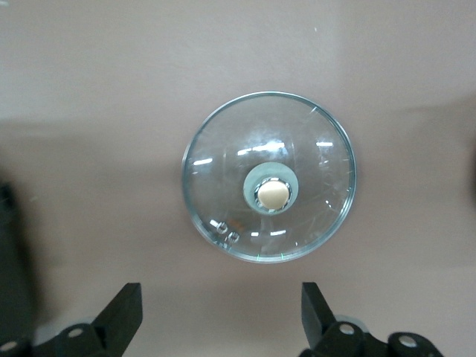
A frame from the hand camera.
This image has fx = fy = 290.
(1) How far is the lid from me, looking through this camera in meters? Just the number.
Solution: 0.362
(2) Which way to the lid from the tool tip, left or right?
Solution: right
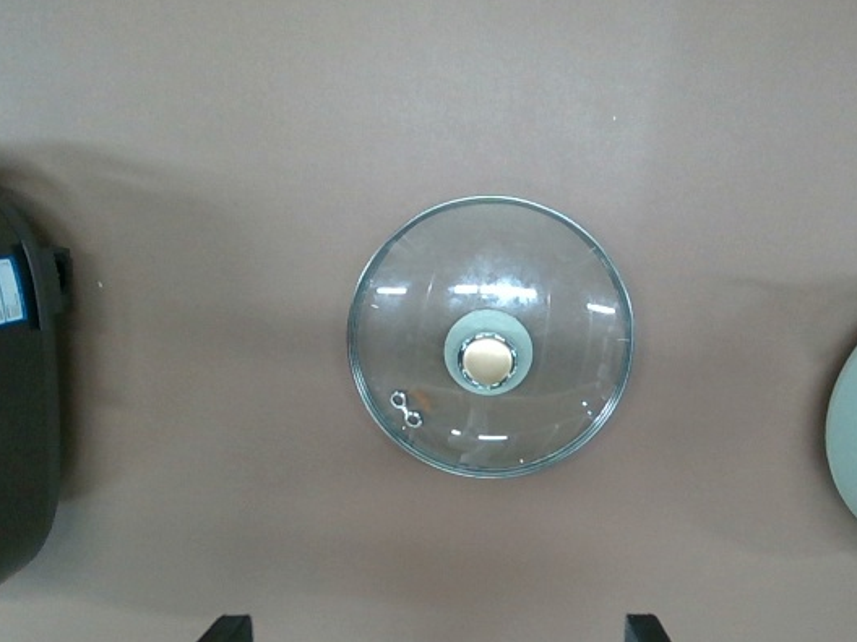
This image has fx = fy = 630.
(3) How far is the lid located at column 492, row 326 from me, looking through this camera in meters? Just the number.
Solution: 0.495
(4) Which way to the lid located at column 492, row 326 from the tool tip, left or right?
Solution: right
